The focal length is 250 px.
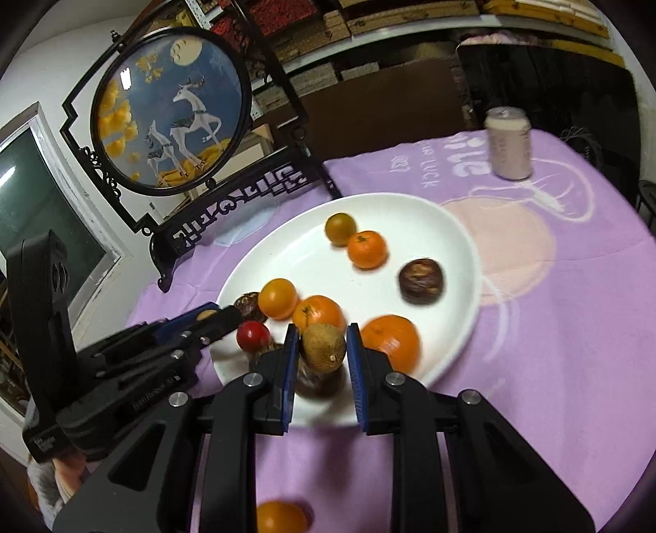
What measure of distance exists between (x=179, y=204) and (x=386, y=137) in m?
1.203

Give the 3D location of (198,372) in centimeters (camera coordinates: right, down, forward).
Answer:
(-14.1, 11.6, 23.8)

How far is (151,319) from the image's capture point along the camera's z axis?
37.9 cm

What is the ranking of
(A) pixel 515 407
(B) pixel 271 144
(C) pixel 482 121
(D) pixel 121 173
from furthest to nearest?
1. (B) pixel 271 144
2. (C) pixel 482 121
3. (D) pixel 121 173
4. (A) pixel 515 407

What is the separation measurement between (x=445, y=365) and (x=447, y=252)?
0.112m

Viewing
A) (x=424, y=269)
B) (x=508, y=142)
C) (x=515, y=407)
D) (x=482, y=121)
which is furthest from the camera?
(x=482, y=121)

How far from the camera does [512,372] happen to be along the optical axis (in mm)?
125

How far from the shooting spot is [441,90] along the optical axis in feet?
2.297

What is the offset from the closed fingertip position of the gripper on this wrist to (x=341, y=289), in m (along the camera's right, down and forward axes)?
(0.015, -0.016, 0.114)

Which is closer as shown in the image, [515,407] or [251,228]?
[515,407]

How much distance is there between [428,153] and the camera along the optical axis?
1.238ft

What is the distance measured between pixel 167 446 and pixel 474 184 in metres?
0.370

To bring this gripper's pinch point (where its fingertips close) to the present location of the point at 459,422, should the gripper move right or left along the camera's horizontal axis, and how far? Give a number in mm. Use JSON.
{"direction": "right", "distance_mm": 40}

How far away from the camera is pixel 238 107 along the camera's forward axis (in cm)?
32.6

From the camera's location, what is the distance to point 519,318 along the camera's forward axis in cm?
14.7

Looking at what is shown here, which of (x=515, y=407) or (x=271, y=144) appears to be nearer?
(x=515, y=407)

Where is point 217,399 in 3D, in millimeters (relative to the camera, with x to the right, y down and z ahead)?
(-33, 41, 65)

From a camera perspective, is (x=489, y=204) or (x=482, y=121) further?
(x=482, y=121)

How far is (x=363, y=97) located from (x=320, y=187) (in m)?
0.671

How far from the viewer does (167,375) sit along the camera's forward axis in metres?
0.091

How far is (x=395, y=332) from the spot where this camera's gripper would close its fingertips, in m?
0.046

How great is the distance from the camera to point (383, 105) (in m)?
0.825

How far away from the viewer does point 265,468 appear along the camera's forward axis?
0.144 m

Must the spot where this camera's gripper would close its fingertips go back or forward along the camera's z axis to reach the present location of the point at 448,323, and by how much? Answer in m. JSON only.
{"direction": "forward", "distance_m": 0.031}

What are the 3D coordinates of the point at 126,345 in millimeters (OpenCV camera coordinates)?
(-140, 55, 131)

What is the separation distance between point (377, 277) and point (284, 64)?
1043 mm

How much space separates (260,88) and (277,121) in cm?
19.9
